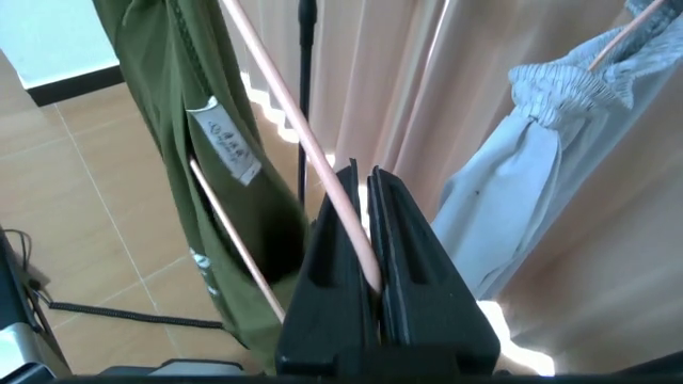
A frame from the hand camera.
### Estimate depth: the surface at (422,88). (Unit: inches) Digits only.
32.5

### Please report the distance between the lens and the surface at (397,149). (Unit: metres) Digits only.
1.004

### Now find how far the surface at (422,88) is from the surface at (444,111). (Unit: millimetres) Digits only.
77

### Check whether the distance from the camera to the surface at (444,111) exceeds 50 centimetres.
Yes.

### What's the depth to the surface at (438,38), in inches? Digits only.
28.4

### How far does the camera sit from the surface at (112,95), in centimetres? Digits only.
165.4

